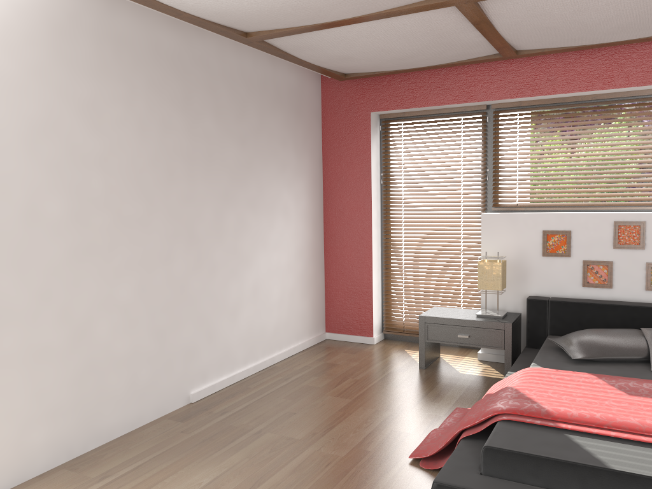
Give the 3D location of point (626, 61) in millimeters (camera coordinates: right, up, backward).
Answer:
(2160, 1317, -4062)

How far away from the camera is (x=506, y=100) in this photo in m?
4.52

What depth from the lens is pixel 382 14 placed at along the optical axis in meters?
3.15

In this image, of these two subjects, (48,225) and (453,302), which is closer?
(48,225)

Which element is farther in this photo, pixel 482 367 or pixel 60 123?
pixel 482 367

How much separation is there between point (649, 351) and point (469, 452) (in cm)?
161

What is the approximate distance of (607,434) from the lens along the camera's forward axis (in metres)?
2.38

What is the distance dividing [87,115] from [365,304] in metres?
3.01

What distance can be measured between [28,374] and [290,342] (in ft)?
7.92

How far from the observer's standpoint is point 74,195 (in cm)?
295

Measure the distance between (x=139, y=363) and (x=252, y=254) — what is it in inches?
51.0

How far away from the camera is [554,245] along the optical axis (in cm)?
429

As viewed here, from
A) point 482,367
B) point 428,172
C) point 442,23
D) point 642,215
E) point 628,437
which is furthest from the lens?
point 428,172

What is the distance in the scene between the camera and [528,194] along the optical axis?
4.68m

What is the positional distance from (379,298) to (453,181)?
1.28 m

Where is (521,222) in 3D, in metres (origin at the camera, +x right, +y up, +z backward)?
(1.52, 0.17, -4.40)

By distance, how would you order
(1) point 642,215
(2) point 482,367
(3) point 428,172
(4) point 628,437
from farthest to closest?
(3) point 428,172
(2) point 482,367
(1) point 642,215
(4) point 628,437

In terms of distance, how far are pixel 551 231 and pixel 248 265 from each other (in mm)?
2319

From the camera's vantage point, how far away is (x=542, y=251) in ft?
14.2

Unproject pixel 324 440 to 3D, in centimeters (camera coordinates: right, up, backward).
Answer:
(-1, -109, -315)

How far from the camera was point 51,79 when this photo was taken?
2.82 m

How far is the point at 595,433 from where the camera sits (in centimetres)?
240

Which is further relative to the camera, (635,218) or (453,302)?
(453,302)
